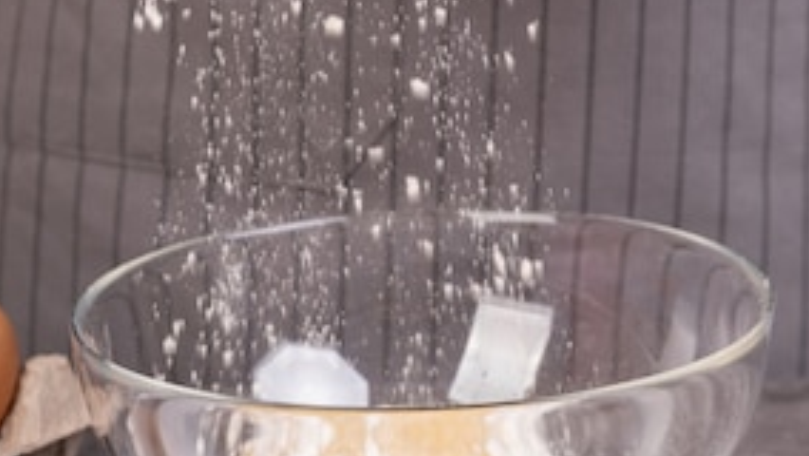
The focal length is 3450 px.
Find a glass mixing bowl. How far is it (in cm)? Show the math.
Position in the image: (425, 411)
Edges: (95, 423), (756, 400)
Size in pixels = √((756 - 95)² + (423 - 400)²) = 661 px
Actual size ≈ 20.3 cm
Depth = focal length · actual size / size in pixels = 3450 · 20.3 / 661 = 106.0 cm
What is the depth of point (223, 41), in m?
1.389
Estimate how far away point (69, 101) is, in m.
1.435
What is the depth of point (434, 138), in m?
1.364
